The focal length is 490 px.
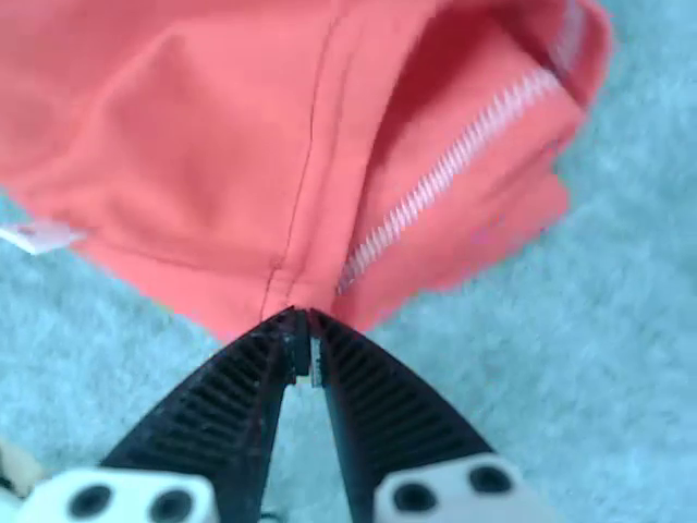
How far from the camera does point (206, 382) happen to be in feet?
0.330

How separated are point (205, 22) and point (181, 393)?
0.108m

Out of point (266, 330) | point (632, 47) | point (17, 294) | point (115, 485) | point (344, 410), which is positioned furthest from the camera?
point (17, 294)

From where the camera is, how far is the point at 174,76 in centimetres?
15.3

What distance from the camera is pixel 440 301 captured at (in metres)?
0.198

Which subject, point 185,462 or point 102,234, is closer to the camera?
point 185,462

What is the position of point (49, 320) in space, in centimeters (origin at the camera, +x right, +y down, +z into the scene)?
(-12.3, 2.8, 21.0)

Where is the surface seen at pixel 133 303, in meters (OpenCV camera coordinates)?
(-0.086, 0.020, 0.205)

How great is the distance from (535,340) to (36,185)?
197 mm

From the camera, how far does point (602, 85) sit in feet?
0.527

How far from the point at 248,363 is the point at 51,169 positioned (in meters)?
0.112

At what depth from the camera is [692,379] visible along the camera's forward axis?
0.695 feet

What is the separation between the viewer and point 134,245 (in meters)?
0.177

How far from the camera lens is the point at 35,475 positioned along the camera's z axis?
0.252 meters

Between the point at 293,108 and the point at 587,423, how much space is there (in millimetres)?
190

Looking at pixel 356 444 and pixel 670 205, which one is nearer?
pixel 356 444

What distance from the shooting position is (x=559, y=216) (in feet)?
0.588

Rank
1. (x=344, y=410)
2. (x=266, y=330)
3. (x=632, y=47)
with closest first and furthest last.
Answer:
(x=344, y=410)
(x=266, y=330)
(x=632, y=47)

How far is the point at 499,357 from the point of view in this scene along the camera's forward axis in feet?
0.689

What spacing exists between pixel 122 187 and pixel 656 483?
27.8 cm

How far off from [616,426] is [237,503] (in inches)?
8.16

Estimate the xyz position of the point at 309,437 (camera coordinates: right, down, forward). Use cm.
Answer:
(-1.5, 8.7, 23.6)
